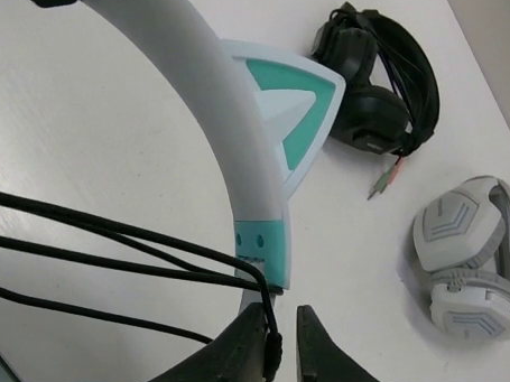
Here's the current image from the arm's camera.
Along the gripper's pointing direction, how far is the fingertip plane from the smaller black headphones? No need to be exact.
30 cm
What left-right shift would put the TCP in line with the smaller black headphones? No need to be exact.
right by 9 cm
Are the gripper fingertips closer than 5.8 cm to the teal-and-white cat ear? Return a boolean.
false
